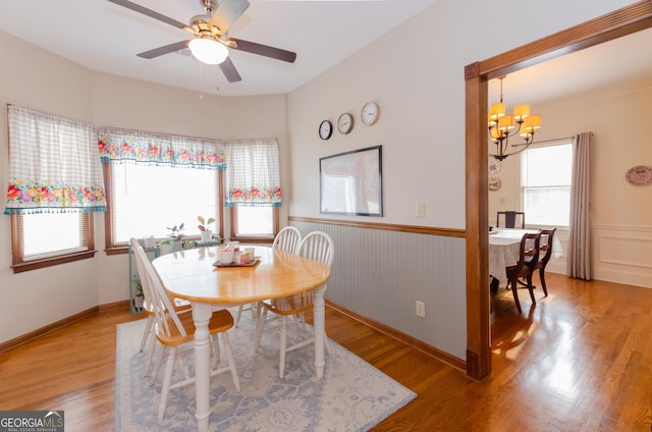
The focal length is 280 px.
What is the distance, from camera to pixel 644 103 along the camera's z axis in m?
3.63

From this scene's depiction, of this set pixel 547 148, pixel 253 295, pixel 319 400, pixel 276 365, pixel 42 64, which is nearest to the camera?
pixel 253 295

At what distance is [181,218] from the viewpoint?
3643mm

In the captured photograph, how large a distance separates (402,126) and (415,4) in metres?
0.87

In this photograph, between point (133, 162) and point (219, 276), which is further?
point (133, 162)

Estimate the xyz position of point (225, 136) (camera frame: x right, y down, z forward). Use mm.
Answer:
(-1366, -1089, 3861)

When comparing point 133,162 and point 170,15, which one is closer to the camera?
point 170,15

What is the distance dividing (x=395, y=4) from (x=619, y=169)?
400cm

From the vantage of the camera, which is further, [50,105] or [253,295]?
[50,105]

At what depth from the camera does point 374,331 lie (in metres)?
2.63

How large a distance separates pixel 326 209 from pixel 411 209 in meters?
1.19

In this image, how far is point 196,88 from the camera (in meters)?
3.55

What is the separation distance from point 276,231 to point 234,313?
125 cm

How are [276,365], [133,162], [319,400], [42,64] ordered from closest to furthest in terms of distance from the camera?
1. [319,400]
2. [276,365]
3. [42,64]
4. [133,162]

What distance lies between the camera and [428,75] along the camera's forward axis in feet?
7.07

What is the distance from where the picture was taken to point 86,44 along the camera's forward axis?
2543 mm

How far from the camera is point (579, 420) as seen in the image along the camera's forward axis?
1534 millimetres

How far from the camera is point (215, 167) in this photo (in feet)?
12.5

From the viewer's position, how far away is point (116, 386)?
1.84m

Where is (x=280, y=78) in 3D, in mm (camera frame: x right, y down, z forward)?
(-535, -1618, 3350)

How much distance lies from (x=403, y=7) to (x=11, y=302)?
4017 millimetres

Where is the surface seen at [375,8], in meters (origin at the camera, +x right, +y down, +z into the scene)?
(0.38, -1.58, 2.16)

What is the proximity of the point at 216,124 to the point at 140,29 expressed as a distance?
1.51 metres
